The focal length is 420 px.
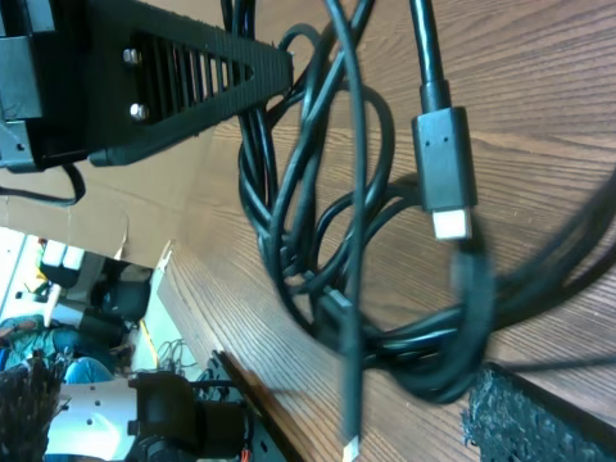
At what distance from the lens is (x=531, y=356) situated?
0.992 feet

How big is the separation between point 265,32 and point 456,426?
2.662 ft

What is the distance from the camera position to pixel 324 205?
0.537 metres

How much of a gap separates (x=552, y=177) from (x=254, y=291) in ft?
1.333

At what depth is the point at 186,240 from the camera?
0.889 metres

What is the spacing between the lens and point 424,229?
15.94 inches

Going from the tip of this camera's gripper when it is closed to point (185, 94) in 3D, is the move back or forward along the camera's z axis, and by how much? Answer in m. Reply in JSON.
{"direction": "forward", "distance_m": 0.070}

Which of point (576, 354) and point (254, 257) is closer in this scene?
point (576, 354)

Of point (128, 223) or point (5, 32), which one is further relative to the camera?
point (128, 223)

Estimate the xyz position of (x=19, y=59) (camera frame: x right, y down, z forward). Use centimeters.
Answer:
(-9.4, -5.6, 12.7)

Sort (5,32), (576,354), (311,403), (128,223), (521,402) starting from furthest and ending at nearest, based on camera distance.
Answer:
(128,223) → (311,403) → (576,354) → (5,32) → (521,402)

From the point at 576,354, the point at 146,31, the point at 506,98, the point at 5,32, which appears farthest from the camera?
the point at 506,98

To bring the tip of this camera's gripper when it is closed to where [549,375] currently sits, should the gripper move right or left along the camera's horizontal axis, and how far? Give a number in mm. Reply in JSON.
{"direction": "right", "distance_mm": 169}

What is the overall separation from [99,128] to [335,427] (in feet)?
1.204

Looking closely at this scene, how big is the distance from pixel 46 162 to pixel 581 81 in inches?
14.35

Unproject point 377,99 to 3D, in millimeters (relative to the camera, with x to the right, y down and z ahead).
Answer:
(81, -155, 497)

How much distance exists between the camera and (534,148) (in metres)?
0.345

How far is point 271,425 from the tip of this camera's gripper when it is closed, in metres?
0.428

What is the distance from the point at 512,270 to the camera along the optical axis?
1.078ft

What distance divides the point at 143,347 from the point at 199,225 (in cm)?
324.1

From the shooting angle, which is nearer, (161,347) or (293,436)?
(293,436)

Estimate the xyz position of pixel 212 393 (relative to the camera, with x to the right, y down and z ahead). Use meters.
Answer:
(-0.129, 0.218, 0.550)

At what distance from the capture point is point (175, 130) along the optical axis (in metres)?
0.164

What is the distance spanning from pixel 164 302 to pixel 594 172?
2.635ft

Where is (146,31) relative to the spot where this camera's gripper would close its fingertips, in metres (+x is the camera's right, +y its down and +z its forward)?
(-0.052, -0.110, 0.057)

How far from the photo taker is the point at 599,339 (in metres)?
0.276

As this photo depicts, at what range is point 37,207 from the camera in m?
0.796
